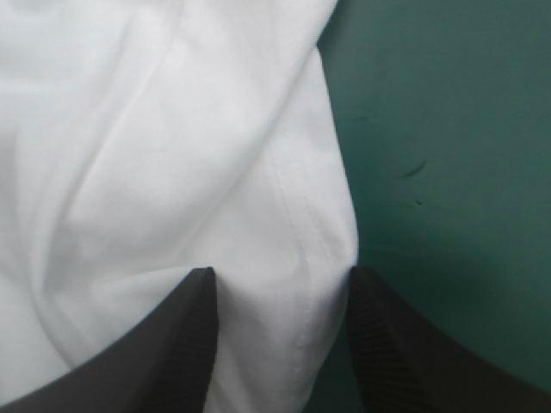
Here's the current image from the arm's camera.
Prompt: What is the distance between the camera and the spot at pixel <421, 283>?
A. 5.3 inches B. 3.3 inches C. 14.0 inches D. 8.6 inches
Response: A.

Prompt: the camera and the spot at pixel <297, 180> more than 4 inches apart?
A. Yes B. No
Response: A.

Prompt: For this photo, is the spot at pixel <32, 140> or the spot at pixel <474, 302> closer to the camera?
A. the spot at pixel <474, 302> B. the spot at pixel <32, 140>
Response: A.

Prompt: What's the range from the camera to the spot at pixel <513, 132>?
A. 5.1 inches B. 10.0 inches
Response: A.

Prompt: Depth estimate for the spot at pixel <427, 292>, please.
A. 5.3 inches B. 22.4 inches C. 10.9 inches
Response: A.

Prompt: From the camera, how far is the spot at pixel <275, 89>?
A. 3.7 inches B. 5.5 inches
Response: B.

